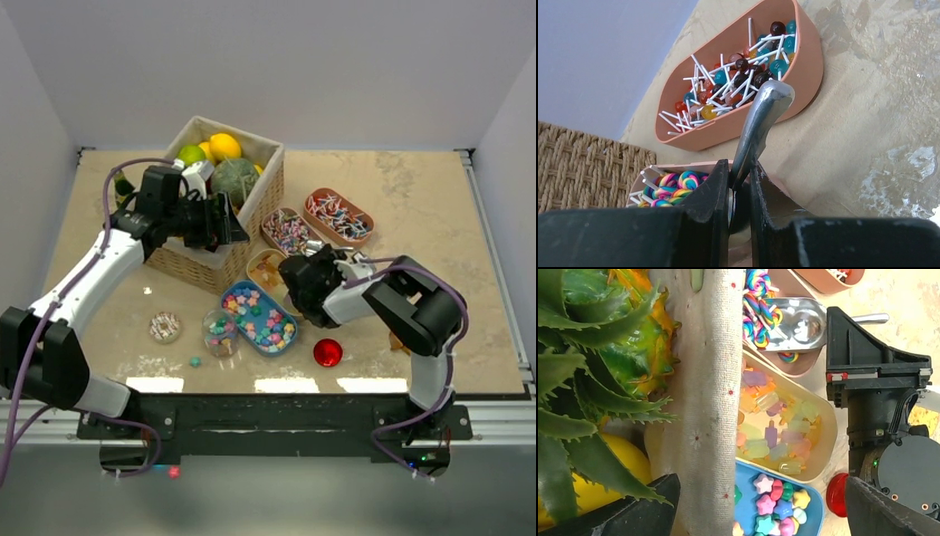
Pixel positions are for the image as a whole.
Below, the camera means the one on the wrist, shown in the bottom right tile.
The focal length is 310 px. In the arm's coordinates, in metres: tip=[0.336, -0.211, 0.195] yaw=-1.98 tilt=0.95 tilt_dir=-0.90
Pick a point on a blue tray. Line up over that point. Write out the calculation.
Blue tray: at (819, 527)
Where the gripper would land: (665, 450)
Offset right in the picture ≈ 0.175 m
Offset up in the picture ≈ -0.101 m
Picture right, in the arm's axes = (cos(yaw), sin(yaw)) = (cos(-1.98), sin(-1.98)) = (-0.398, -0.917)
Picture up, in the arm's axes = (-sin(yaw), cos(yaw)) = (0.917, -0.398)
Move = offset right * picture right + offset up * picture up = 0.175 * (-0.398, -0.917) + (-0.101) * (0.917, -0.398) = (-0.162, -0.120) m
Target = tip + move = (0.336, -0.211) + (-0.162, -0.120) = (0.174, -0.331) m
Length of the move = sqrt((-0.162)^2 + (-0.120)^2) = 0.202 m
Lined up before moving (within 0.02 m)? 0.202 >= 0.02, so no
